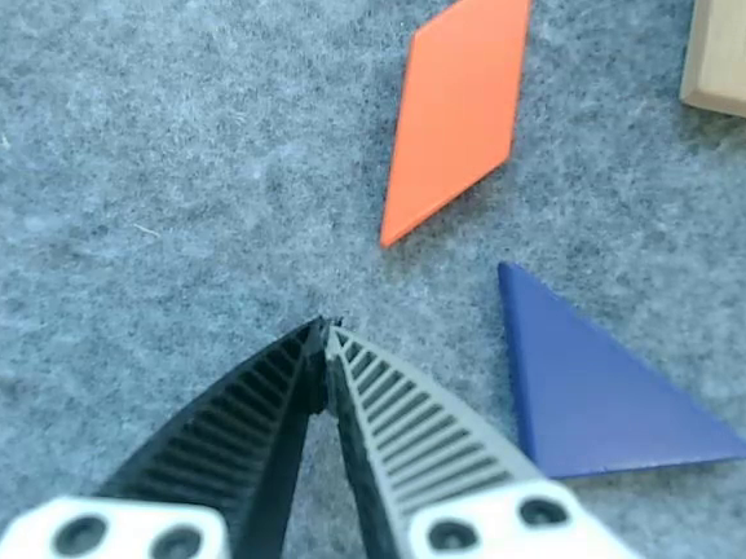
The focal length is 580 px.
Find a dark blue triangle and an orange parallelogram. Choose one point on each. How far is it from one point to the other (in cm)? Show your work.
Dark blue triangle: at (596, 410), depth ≈ 12.0 cm
Orange parallelogram: at (460, 87), depth ≈ 12.6 cm
Gap in the image plane ≈ 7.3 cm
Depth gap = 12.6 - 12.0 = 0.6 cm
Distance = √(gap in the image plane² + depth gap²) = √(7.3² + 0.6²) = 7.3 cm
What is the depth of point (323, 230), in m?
0.133
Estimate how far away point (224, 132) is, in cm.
13.5
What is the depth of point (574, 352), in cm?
12.2
